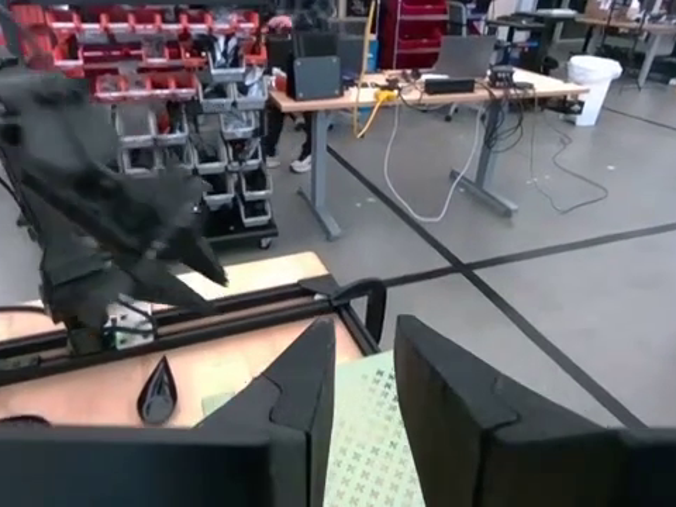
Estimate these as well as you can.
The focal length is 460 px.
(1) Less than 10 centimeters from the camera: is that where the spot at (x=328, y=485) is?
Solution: Nope
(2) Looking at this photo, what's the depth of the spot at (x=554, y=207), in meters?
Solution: 2.996 meters
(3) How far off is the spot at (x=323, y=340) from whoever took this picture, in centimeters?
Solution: 9.0 centimeters
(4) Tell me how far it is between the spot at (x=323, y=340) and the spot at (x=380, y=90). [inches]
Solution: 91.5 inches
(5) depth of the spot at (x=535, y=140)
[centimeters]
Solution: 410.3 centimeters
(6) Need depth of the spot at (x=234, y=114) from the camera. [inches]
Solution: 81.2 inches
